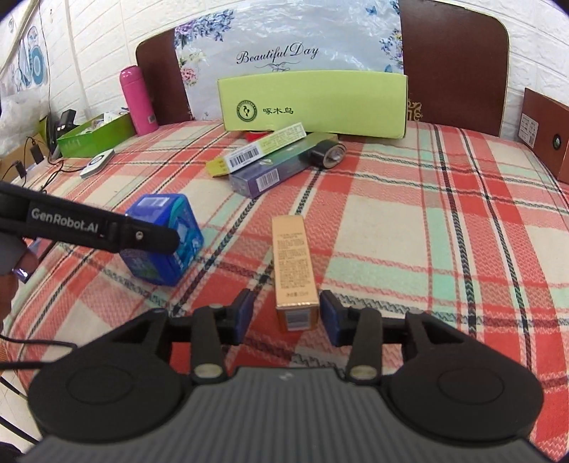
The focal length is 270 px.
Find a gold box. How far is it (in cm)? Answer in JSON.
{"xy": [293, 264], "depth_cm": 14.6}
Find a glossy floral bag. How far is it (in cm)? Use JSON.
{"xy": [285, 43], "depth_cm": 41.1}
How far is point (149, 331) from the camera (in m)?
0.072
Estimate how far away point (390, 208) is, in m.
0.240
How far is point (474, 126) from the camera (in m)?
0.375
